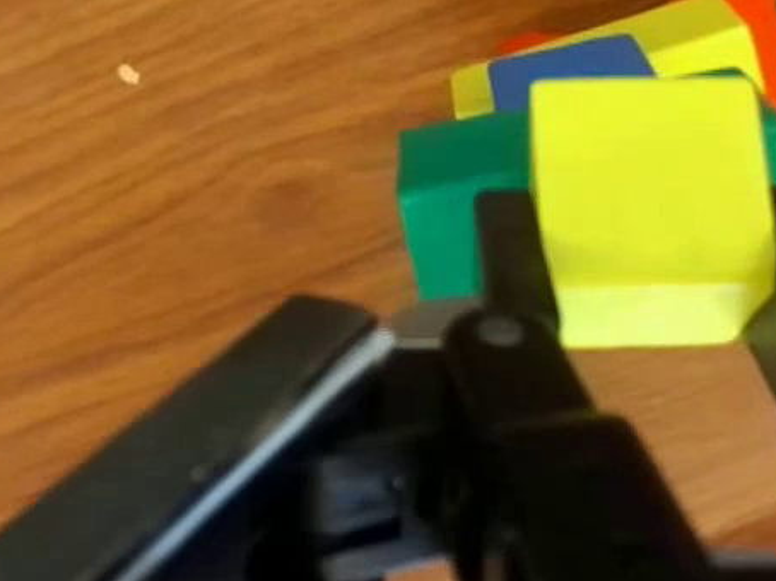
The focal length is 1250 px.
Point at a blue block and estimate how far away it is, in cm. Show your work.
Pixel: (593, 52)
Endpoints: (491, 90), (643, 52)
Span in pixels = sqrt((643 - 491)^2 + (90 - 52)^2) = 157 px
Real span ≈ 3.0 cm
Depth = focal length * real span / span in pixels = 1250 * 3.0 / 157 = 23.9 cm
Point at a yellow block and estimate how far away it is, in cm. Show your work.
Pixel: (646, 146)
Endpoints: (651, 79), (657, 346)
Span in pixels = sqrt((657 - 651)^2 + (346 - 79)^2) = 267 px
Real span ≈ 3.5 cm
Depth = focal length * real span / span in pixels = 1250 * 3.5 / 267 = 16.4 cm
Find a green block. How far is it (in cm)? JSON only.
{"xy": [465, 158], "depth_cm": 20.0}
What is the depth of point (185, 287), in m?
0.324
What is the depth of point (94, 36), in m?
0.301
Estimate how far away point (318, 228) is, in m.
0.318
